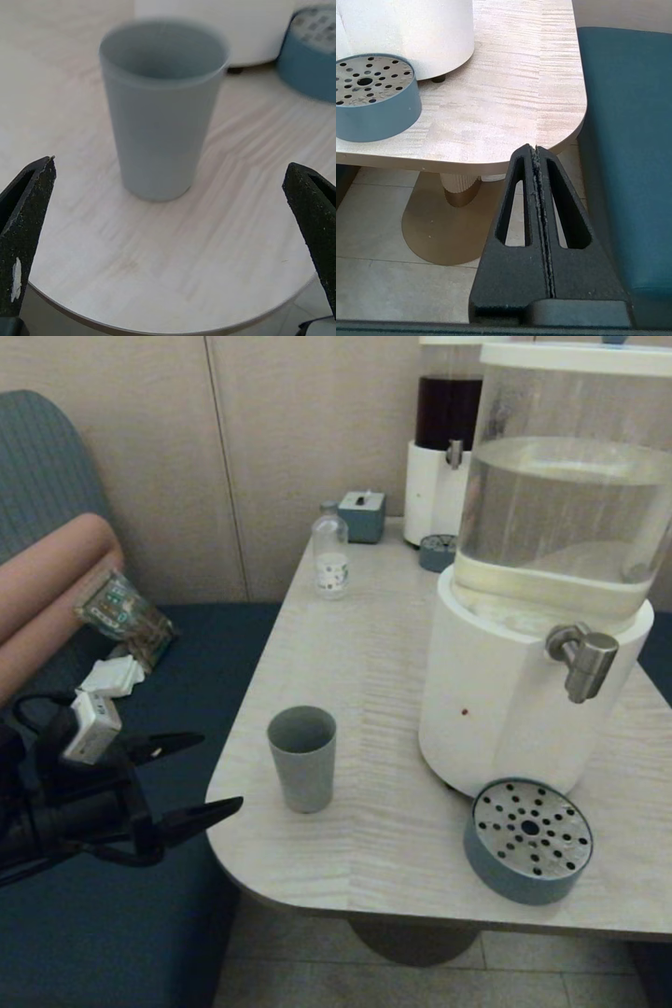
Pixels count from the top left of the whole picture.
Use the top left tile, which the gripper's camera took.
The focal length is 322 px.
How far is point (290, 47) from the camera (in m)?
0.355
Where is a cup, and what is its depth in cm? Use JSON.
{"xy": [162, 105], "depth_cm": 19.3}
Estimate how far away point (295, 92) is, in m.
0.365
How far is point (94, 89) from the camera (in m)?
0.384
